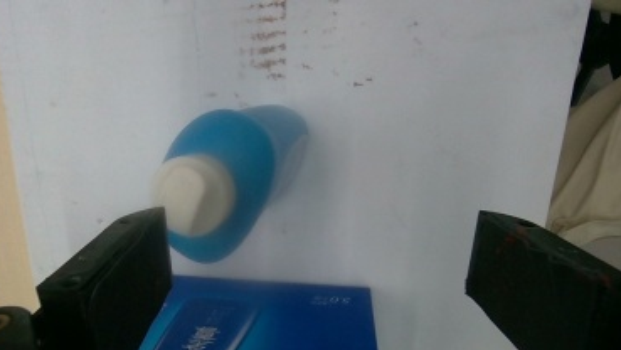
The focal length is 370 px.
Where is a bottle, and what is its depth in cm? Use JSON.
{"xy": [234, 153], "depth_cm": 16.0}
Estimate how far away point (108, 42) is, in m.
0.33
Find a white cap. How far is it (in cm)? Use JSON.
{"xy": [196, 192], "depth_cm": 13.6}
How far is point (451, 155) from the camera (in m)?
0.31
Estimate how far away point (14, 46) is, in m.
0.35
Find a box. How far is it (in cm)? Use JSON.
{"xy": [254, 342], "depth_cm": 26.6}
